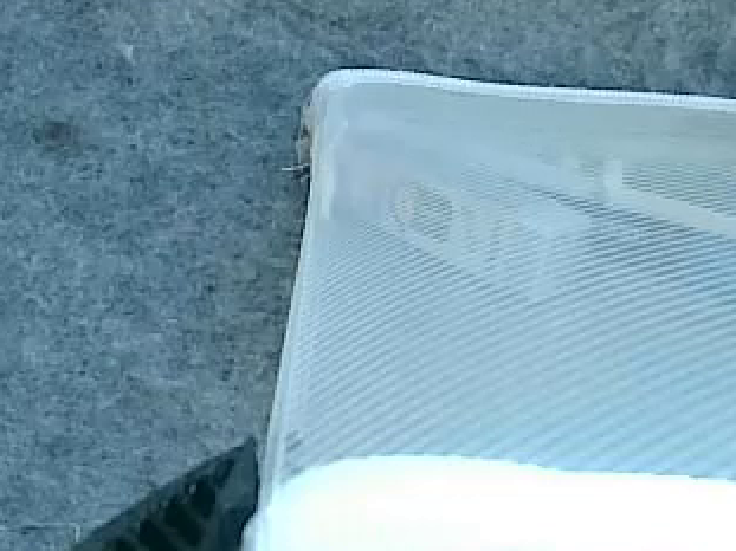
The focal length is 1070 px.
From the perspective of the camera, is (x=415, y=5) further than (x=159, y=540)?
Yes

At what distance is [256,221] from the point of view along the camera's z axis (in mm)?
281

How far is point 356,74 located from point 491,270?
2.63 inches

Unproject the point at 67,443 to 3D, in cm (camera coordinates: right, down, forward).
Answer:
(-7.7, 4.3, 26.9)

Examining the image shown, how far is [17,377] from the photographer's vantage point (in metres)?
0.273

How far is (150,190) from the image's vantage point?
0.283 metres

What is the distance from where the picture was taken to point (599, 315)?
0.848 feet

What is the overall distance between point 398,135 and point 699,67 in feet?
0.266

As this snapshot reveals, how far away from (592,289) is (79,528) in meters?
0.141

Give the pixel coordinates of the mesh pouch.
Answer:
(599, 292)

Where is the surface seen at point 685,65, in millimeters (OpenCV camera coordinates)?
(83, -55, 290)

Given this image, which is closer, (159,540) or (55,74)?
(159,540)

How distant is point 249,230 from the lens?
0.922 ft

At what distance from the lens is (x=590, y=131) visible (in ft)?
0.915

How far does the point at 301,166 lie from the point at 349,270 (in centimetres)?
3.9

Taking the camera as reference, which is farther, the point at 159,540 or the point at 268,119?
the point at 268,119

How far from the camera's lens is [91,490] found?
0.267 meters

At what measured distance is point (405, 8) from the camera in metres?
0.294
